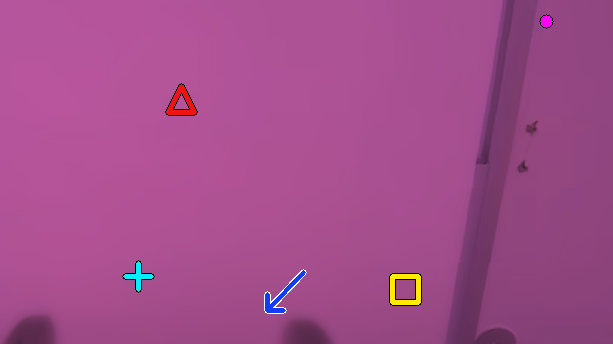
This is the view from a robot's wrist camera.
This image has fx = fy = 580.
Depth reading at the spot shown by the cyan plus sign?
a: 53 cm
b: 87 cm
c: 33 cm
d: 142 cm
a
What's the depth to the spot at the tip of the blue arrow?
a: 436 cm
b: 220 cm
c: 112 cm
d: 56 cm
d
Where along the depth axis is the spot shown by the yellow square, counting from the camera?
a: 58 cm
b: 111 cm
a
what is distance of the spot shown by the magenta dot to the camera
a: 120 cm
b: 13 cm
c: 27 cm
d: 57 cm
d
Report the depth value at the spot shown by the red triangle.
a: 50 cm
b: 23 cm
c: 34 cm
a
